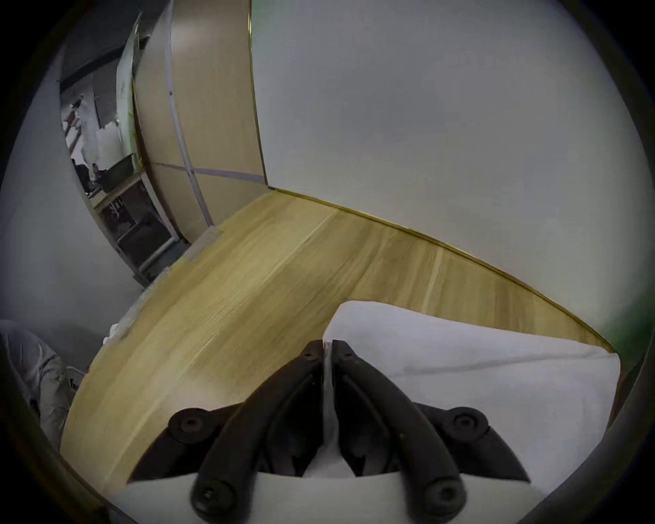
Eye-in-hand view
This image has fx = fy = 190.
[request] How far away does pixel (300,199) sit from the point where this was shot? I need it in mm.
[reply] roughly 313 millimeters
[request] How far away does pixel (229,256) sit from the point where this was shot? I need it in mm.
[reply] roughly 230 millimeters
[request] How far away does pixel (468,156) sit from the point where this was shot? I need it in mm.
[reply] roughly 141 millimeters
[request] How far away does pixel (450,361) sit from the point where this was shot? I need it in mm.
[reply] roughly 128 millimeters
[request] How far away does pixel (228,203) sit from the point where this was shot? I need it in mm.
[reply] roughly 413 millimeters
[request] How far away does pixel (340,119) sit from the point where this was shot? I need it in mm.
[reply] roughly 184 millimeters
